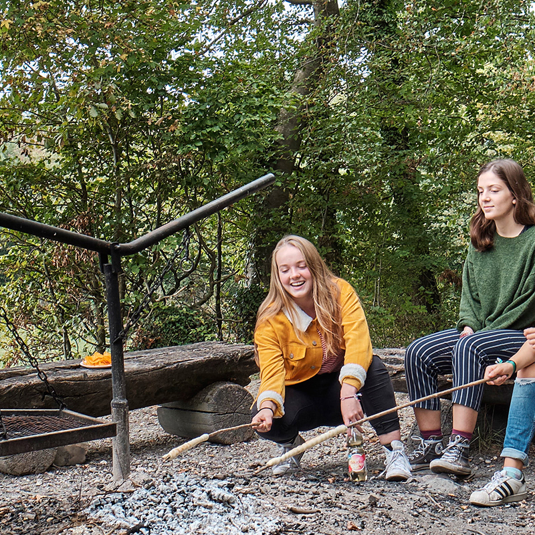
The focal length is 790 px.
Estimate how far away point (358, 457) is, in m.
3.350
